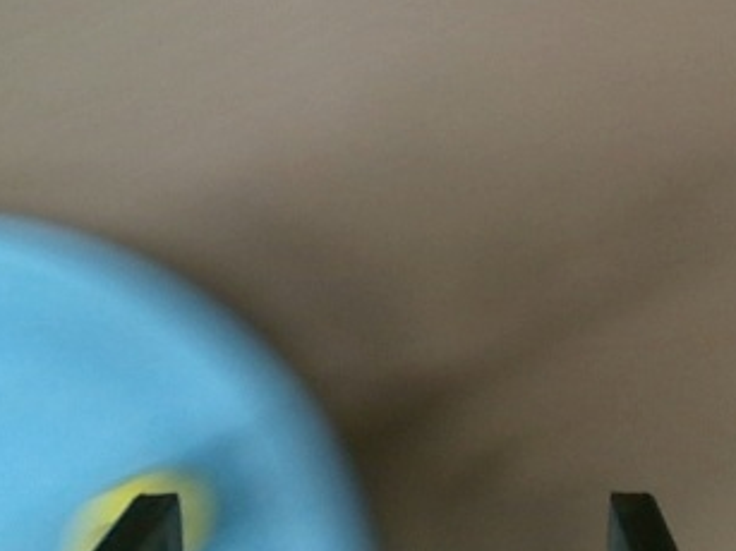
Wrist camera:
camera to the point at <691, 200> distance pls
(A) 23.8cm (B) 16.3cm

(A) 23.8cm

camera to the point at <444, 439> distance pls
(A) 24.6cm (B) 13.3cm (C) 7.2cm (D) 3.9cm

(A) 24.6cm

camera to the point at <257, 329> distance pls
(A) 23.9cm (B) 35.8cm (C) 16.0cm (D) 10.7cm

(A) 23.9cm

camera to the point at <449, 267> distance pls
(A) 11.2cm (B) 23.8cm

(B) 23.8cm

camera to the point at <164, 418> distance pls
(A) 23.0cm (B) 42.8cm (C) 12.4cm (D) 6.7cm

(A) 23.0cm

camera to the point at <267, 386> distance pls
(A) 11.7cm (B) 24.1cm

(B) 24.1cm

